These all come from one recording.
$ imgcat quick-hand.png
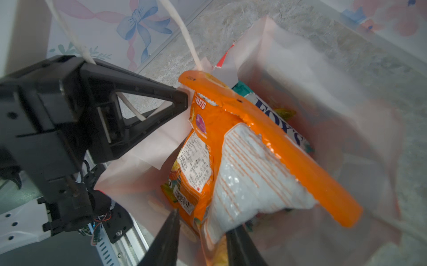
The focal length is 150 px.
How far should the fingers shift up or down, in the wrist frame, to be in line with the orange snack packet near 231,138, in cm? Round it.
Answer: 5 up
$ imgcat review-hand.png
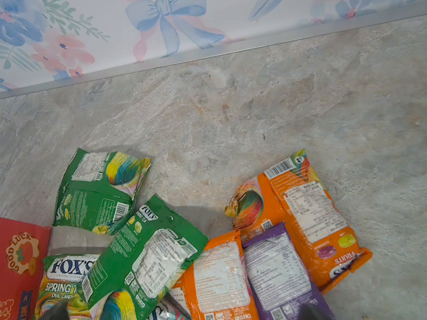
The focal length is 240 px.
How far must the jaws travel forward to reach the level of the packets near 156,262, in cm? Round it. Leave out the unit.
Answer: 16
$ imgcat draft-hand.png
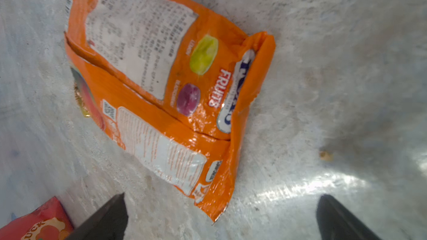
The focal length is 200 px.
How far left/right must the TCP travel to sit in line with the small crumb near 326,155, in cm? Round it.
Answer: 6 to the right
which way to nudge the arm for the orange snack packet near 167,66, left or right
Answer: left
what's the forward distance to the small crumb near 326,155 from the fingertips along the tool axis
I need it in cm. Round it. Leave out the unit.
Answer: 2
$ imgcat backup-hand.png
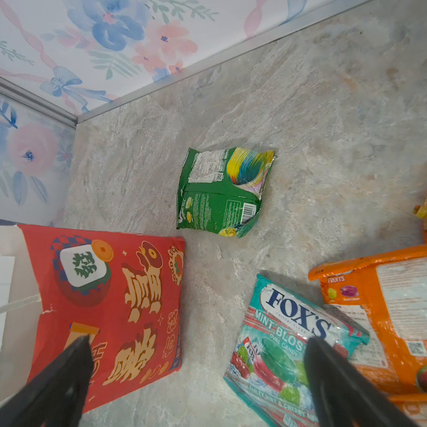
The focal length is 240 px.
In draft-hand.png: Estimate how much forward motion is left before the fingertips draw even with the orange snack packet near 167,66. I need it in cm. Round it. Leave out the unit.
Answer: 3
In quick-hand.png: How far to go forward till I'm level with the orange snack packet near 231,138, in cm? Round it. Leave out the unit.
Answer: 1
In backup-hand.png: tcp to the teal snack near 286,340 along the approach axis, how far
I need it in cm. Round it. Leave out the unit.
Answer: 12
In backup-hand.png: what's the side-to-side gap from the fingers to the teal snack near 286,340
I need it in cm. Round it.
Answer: 11 to the right
